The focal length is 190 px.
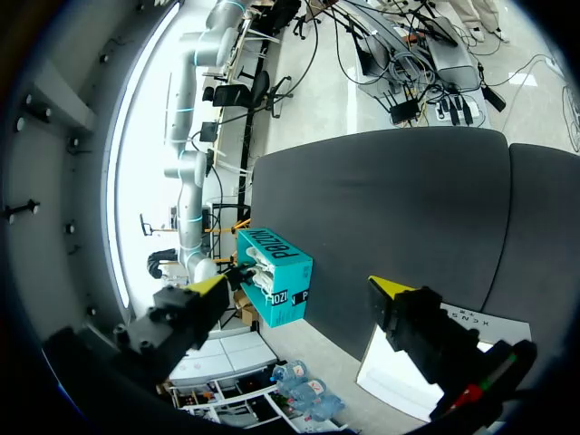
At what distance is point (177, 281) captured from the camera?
9.354ft

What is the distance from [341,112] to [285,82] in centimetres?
142.8

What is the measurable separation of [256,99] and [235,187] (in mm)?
1710

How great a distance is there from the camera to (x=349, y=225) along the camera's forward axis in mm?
541

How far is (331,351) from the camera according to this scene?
1.585 meters

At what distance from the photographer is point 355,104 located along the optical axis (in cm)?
135.9

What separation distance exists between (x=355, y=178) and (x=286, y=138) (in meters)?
1.966

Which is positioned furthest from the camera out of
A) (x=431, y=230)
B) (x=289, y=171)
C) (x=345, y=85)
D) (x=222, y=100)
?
(x=222, y=100)

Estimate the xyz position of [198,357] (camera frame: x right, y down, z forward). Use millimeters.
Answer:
(-1523, 2307, 2095)

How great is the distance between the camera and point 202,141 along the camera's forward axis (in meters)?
2.731

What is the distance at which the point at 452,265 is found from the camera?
0.286m

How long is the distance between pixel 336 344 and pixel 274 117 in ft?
8.724

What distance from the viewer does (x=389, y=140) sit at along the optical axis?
1.381 ft

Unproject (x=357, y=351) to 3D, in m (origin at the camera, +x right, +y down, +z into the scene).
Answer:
(0.204, 0.447, 0.473)

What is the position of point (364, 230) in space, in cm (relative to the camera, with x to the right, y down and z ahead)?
(19.1, 4.8, 49.3)

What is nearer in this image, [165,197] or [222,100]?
[222,100]

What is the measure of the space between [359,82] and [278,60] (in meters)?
2.570

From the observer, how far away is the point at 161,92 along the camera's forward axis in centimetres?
227.2

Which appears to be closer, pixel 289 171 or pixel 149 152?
pixel 289 171

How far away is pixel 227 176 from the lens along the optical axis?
3259 millimetres

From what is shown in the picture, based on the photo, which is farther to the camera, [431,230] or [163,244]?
[163,244]

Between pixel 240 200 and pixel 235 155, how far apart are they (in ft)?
2.814

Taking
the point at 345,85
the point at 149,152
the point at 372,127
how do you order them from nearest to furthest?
1. the point at 372,127
2. the point at 345,85
3. the point at 149,152
